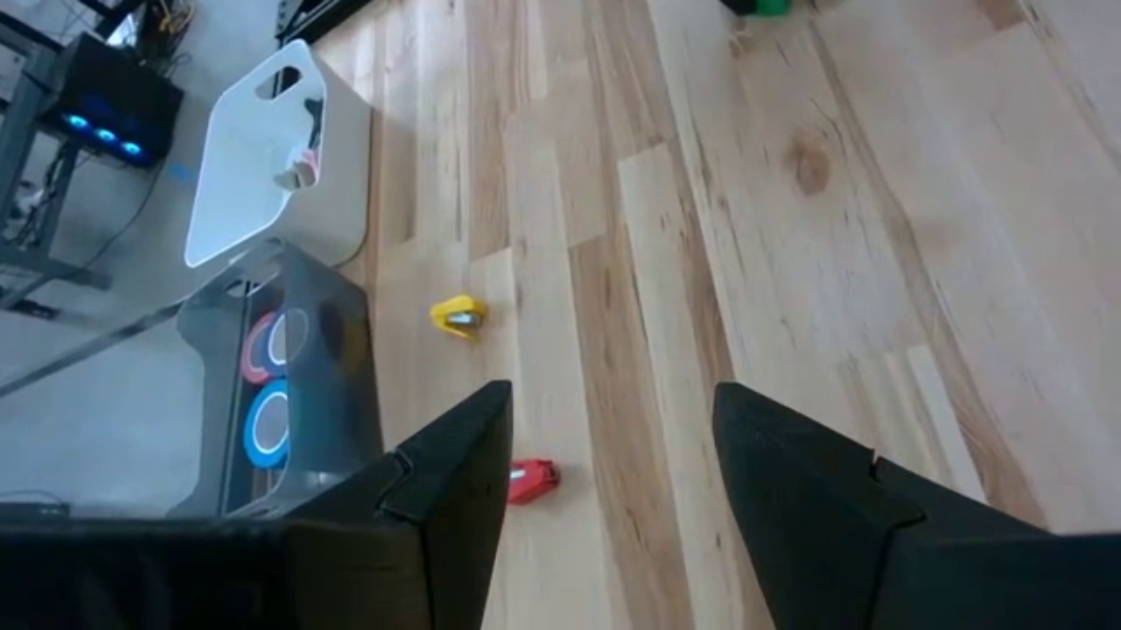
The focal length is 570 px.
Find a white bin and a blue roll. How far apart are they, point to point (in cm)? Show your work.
White bin: at (247, 210), depth ≈ 54.3 cm
Blue roll: at (267, 420), depth ≈ 39.8 cm
Gap across the image ≈ 20.1 cm
Depth gap = 54.3 - 39.8 = 14.5 cm
Total distance = sqrt(gap across the image^2 + depth gap^2) = sqrt(20.1^2 + 14.5^2) = 24.8 cm
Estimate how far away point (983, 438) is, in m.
0.24
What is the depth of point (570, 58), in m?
0.44
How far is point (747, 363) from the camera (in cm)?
29.7
